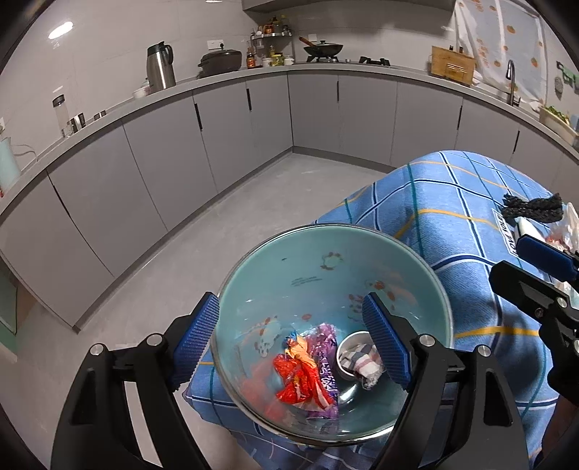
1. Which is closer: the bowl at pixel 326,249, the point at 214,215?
Closer: the bowl at pixel 326,249
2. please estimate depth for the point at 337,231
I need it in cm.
Around 25.7 cm.
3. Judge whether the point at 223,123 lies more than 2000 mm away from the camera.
No
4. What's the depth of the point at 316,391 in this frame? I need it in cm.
Roughly 21.1 cm from the viewpoint.
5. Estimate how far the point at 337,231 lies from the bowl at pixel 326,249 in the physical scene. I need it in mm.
The distance is about 30 mm.
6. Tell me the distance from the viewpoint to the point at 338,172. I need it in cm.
Estimated at 155.9 cm.
